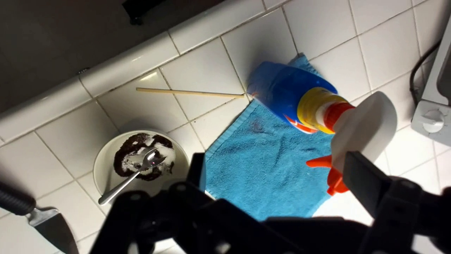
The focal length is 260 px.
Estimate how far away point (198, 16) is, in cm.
41.8
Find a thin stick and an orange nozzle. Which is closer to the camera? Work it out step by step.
Thin stick: at (140, 89), depth ~ 42.7 cm
Orange nozzle: at (323, 161), depth ~ 26.2 cm
Comparison: 26.2 < 42.7
Closer: orange nozzle
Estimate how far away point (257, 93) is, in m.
0.384
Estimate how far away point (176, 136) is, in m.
0.465
